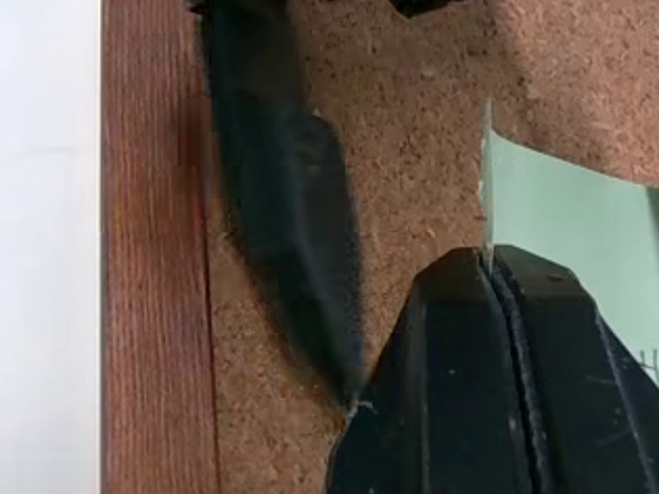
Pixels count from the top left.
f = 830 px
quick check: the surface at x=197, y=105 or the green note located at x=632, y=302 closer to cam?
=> green note located at x=632, y=302
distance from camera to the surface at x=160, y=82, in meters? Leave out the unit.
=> 0.162
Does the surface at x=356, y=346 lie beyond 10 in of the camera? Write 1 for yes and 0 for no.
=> 0
